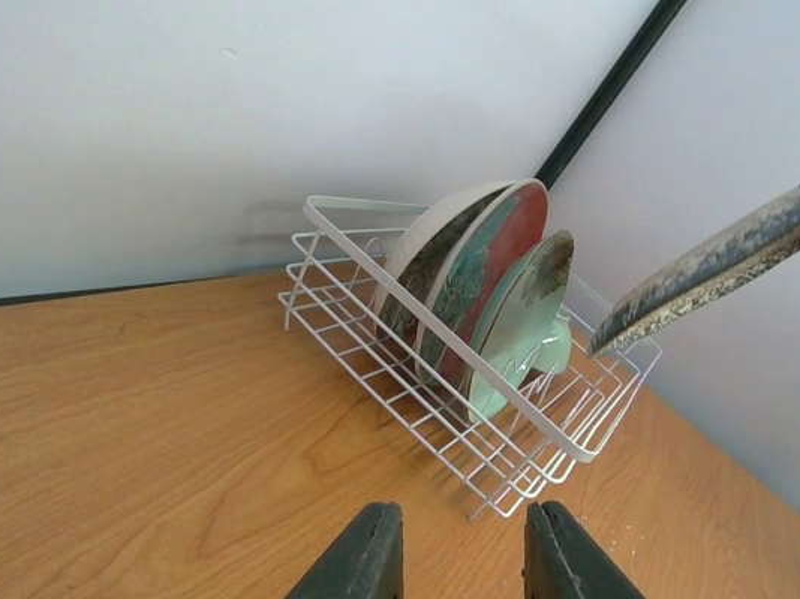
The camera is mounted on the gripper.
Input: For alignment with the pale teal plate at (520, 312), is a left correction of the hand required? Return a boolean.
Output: False
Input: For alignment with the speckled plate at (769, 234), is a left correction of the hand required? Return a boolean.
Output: False
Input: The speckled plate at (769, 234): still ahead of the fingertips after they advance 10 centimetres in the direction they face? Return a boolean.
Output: True
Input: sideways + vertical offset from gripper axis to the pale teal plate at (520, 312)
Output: 5.2 centimetres to the right, 13.2 centimetres down.
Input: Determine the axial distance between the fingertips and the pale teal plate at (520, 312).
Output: 39.8 centimetres.
